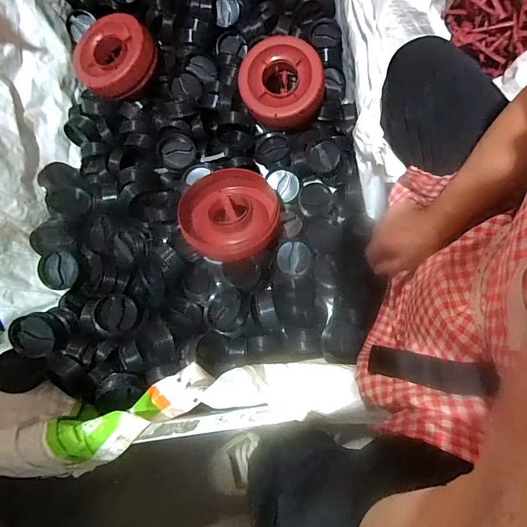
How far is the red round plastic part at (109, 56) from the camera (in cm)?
71.0
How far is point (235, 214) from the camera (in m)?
0.591
